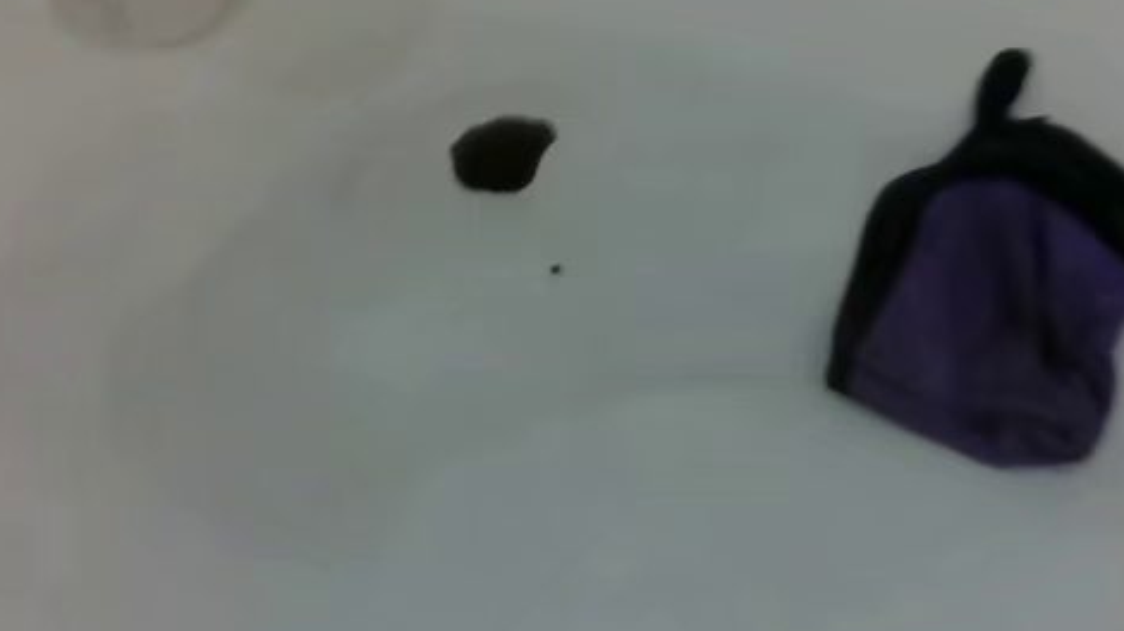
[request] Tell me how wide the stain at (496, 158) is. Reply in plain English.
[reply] In reality, the stain at (496, 158) is 3.6 cm wide.
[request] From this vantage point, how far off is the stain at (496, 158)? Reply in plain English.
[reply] The estimated depth of the stain at (496, 158) from the camera is 56.9 cm.
